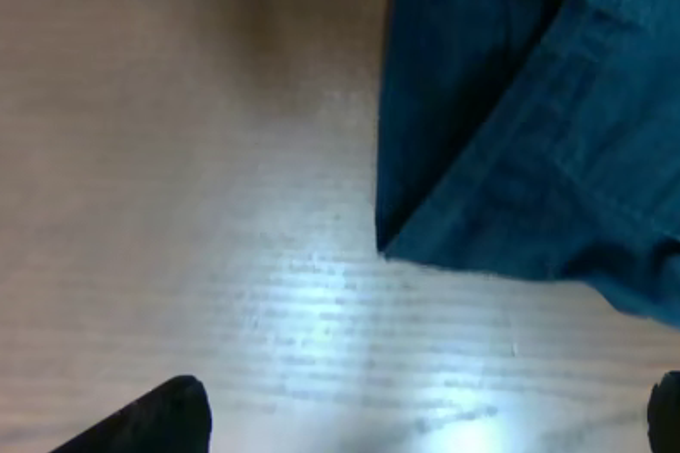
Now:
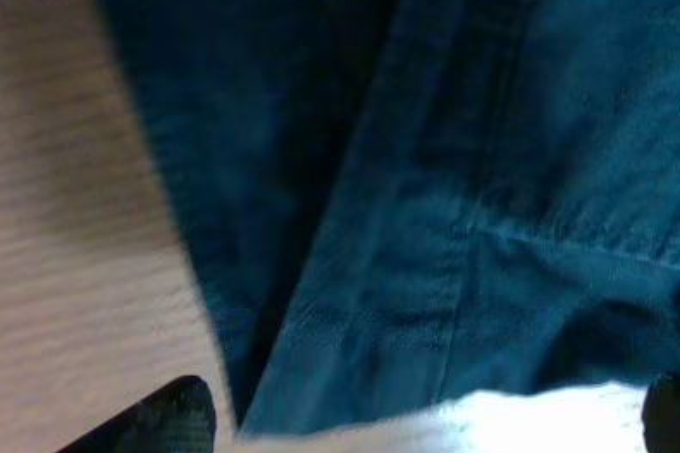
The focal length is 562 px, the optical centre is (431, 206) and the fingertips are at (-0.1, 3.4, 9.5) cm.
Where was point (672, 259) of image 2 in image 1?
[655, 219]
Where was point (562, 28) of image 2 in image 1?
[621, 68]
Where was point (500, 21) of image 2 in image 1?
[592, 52]
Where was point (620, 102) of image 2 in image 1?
[643, 117]
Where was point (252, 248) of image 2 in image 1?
[414, 153]
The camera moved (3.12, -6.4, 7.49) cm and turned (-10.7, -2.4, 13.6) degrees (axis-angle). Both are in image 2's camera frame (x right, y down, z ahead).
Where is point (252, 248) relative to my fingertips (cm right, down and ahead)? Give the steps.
Same point in image 1: (414, 153)
Lens distortion: small
With the camera's turn undone = (414, 153) rotated by (10.7, 2.4, -13.6) degrees = (412, 48)
Shift in y = 48 - 248 = -200 px
Pixels from centre = 48 - 206 = -158 px
Depth = (focal length * move down - pixels from centre * move ahead) / shift = (562 * (-6.4) - (-158) * 7.49) / (-200) = (-3596.8 - (-1183.42)) / (-200) = -2413.38 / (-200) = 12.1 cm
Right of the camera = (x - centre x) * depth / focal length = (252 - 431) * 12.1 / 562 = -3.9 cm
Down from the camera = (y - centre y) * depth / focal length = (248 - 206) * 12.1 / 562 = 0.9 cm
From the fingertips = (right, down, depth) - fingertips = (-3.9, 0.9, 12.1) - (-0.1, 3.4, 9.5) = (-3.8, -2.5, 2.6) cm
If I closed now, would that point be between the fingertips? no
